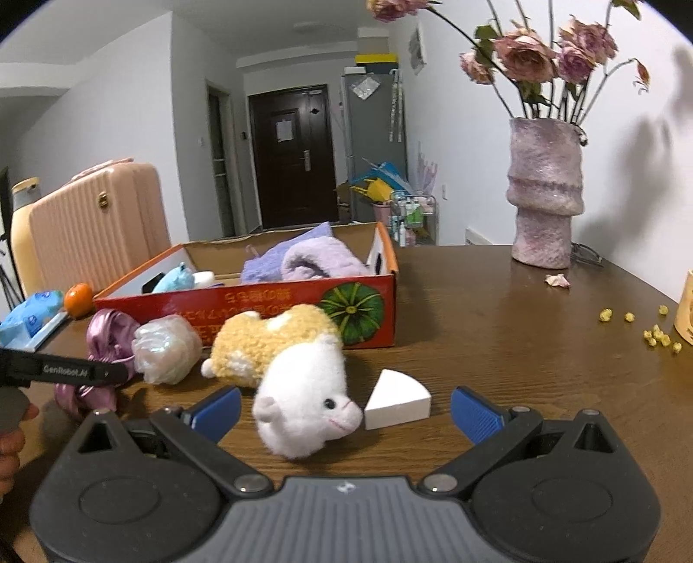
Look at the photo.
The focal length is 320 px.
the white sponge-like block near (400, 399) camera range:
19.7 cm.
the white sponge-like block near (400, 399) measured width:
3.9 cm.
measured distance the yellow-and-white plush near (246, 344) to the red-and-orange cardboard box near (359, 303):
9.8 cm.
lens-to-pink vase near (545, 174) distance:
37.5 cm.
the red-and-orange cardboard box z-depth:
26.6 cm.
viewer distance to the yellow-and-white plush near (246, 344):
22.4 cm.
